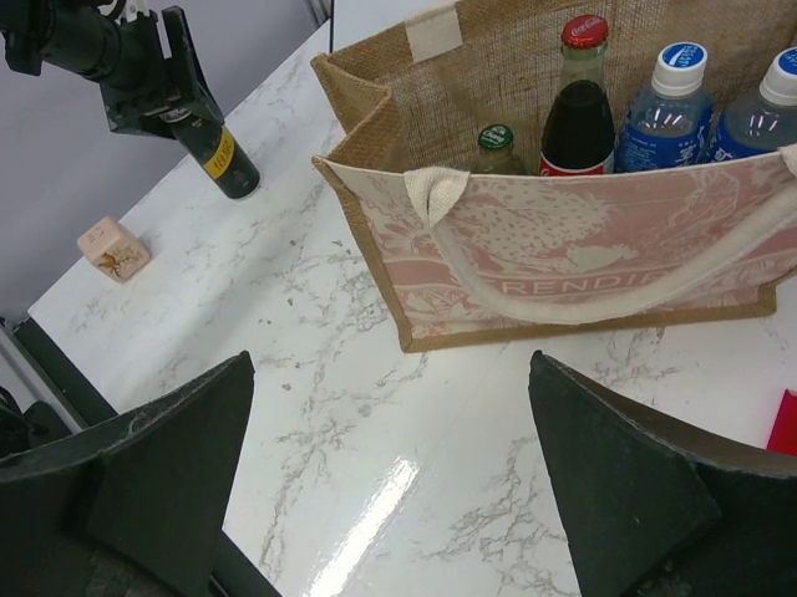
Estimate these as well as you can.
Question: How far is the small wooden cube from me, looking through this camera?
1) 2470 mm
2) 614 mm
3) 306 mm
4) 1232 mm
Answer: 2

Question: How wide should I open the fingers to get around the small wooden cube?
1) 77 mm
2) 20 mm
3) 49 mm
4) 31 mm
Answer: 1

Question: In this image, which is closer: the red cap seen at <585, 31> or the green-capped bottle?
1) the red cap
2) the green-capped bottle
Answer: 1

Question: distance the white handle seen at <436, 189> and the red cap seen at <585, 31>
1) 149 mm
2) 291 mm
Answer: 1

